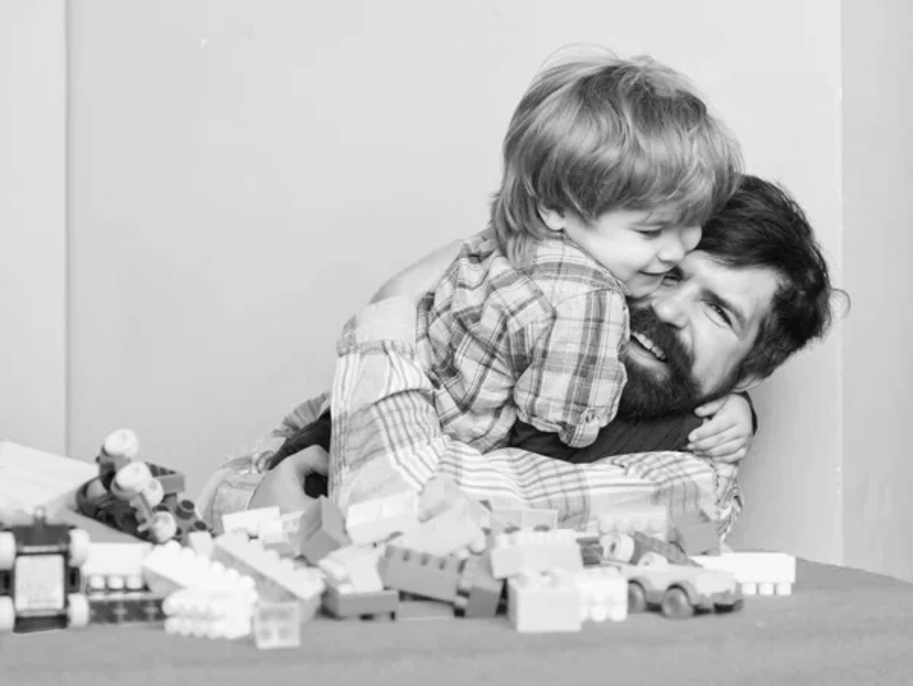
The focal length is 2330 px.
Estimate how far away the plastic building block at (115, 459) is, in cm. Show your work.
Edge pixels: (136, 433), (99, 477)
Physical size ≈ 3.3 cm
Apparent size = √((136 - 99)² + (477 - 433)²) = 57 px
Distance from the camera = focal length · physical size / apparent size = 2330 · 3.3 / 57 = 134.9 cm
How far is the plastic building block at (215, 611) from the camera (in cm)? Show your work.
Edge pixels: (162, 612), (253, 614)
Physical size ≈ 4.8 cm
Apparent size = √((253 - 162)² + (614 - 612)²) = 91 px
Distance from the camera = focal length · physical size / apparent size = 2330 · 4.8 / 91 = 122.9 cm
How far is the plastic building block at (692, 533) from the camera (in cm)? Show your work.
Edge pixels: (671, 535), (719, 535)
Physical size ≈ 3.0 cm
Apparent size = 719 - 671 = 48 px
Distance from the camera = focal length · physical size / apparent size = 2330 · 3.0 / 48 = 145.6 cm
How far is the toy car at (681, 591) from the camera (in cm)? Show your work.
Edge pixels: (627, 591), (742, 591)
Physical size ≈ 6.5 cm
Apparent size = 742 - 627 = 115 px
Distance from the camera = focal length · physical size / apparent size = 2330 · 6.5 / 115 = 131.7 cm
